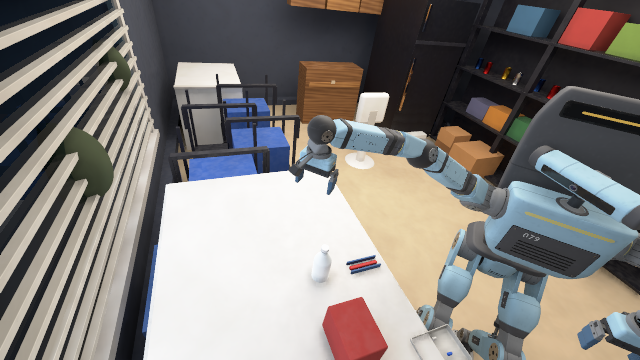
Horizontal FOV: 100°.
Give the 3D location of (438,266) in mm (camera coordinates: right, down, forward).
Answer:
(1029, 751, 2347)

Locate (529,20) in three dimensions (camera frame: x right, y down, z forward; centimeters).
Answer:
(226.6, -172.5, 292.2)

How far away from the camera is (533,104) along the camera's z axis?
324.4 cm

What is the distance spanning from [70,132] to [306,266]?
1.050 metres

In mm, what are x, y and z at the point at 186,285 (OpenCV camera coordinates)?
(-526, 416, 1064)

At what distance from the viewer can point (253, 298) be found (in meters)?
1.053

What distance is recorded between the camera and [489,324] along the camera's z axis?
77.87 inches

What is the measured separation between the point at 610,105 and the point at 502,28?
3.332 metres

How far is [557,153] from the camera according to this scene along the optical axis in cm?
97.8

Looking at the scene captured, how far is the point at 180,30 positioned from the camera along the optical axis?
3.780 meters

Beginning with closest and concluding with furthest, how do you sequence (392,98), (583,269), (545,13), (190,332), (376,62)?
1. (190,332)
2. (583,269)
3. (545,13)
4. (392,98)
5. (376,62)

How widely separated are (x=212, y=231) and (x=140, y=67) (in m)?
2.096

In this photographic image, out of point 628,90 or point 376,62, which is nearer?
point 628,90

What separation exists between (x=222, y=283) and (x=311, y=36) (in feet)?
14.206

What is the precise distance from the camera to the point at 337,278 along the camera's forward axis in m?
1.166

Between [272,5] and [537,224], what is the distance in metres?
4.305

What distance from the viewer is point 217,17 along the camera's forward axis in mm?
3835

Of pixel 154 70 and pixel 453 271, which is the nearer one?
pixel 453 271

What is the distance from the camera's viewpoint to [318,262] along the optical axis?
1078 mm

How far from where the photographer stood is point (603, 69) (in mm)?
2632

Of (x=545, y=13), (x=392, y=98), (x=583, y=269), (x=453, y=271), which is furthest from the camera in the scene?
(x=392, y=98)

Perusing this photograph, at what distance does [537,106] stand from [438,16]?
1591 mm

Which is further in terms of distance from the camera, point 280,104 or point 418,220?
point 280,104
